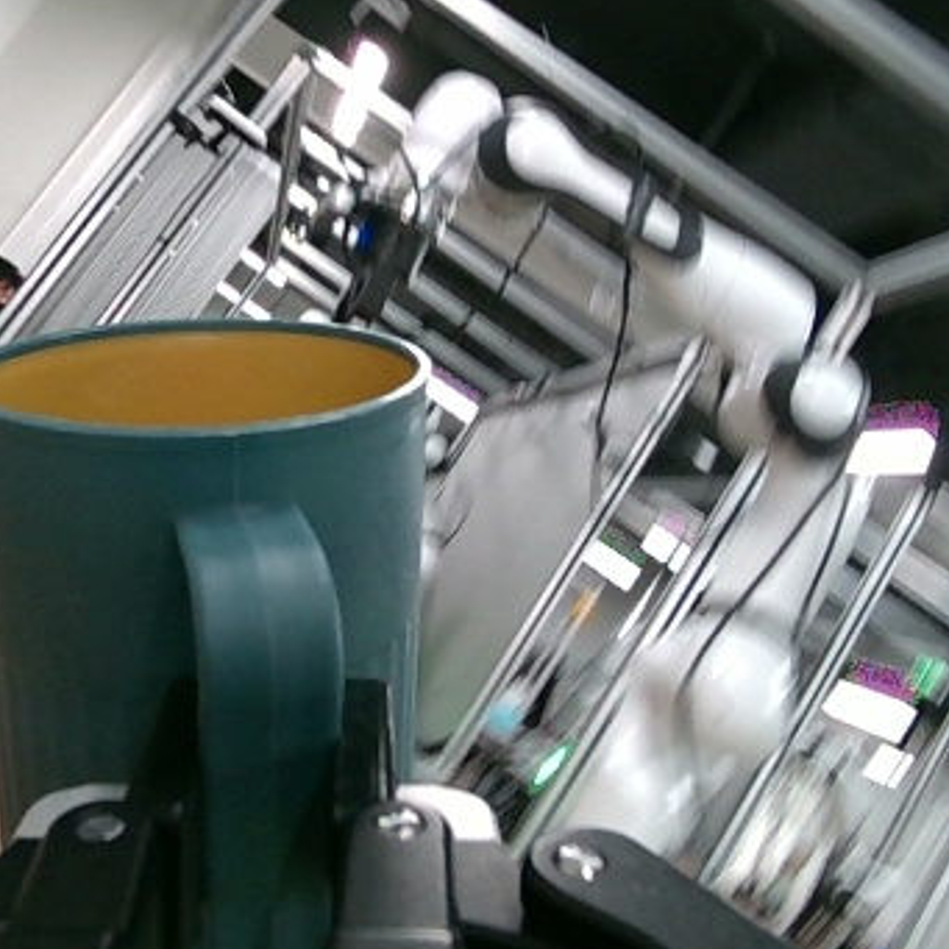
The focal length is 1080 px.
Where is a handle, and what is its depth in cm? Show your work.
Position in the image: (257, 566)
Edges: (202, 751), (336, 744)
Size in the image = sqrt((336 - 202)^2 + (751 - 744)^2) = 134 px
Real size: about 1.6 cm
Distance = focal length * real size / size in the image = 1080 * 1.6 / 134 = 12.9 cm
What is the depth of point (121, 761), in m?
0.149
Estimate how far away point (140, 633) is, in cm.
14.4
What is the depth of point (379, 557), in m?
0.152
